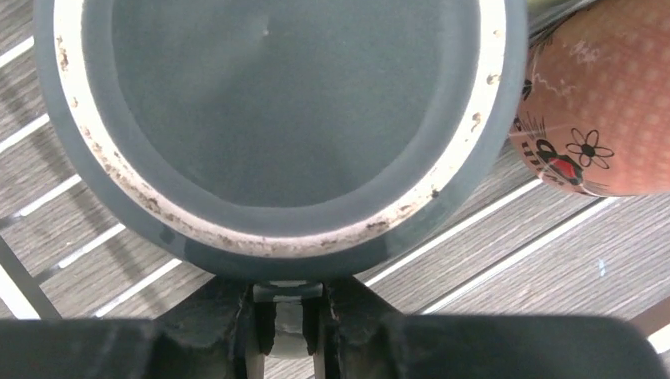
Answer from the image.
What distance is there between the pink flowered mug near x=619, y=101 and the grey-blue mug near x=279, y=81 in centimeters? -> 9.0 centimetres
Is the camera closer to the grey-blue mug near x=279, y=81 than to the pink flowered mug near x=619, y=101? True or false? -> true
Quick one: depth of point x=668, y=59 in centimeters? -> 10.6 centimetres
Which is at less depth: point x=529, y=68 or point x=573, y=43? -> point x=573, y=43
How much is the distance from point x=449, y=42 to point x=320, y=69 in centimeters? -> 2.8 centimetres
